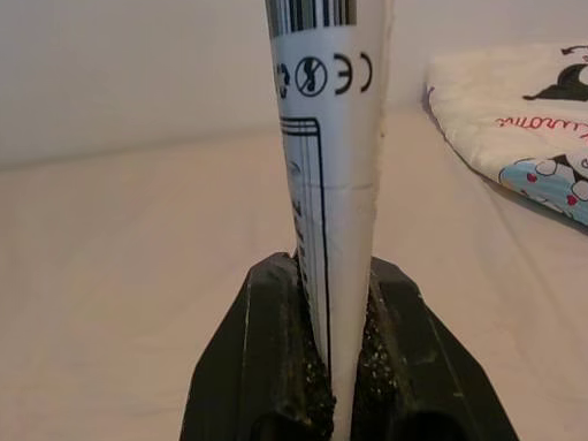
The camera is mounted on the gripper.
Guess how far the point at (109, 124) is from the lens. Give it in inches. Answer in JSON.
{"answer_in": 35.9}
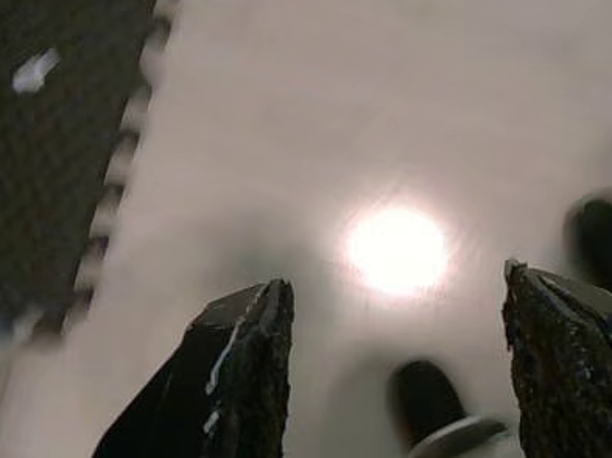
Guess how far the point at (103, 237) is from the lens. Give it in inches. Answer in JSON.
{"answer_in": 26.5}
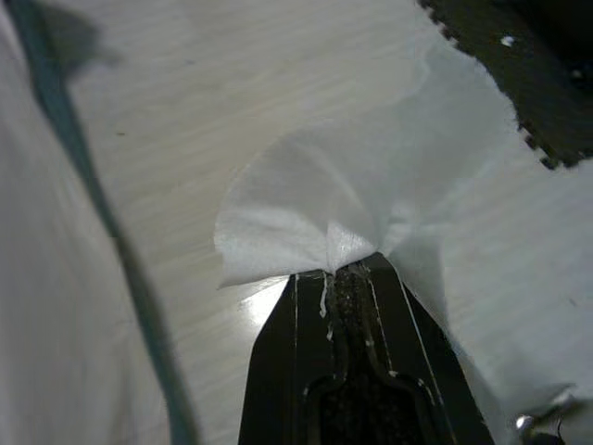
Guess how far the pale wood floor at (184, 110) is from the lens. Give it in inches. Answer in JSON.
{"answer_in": 33.8}
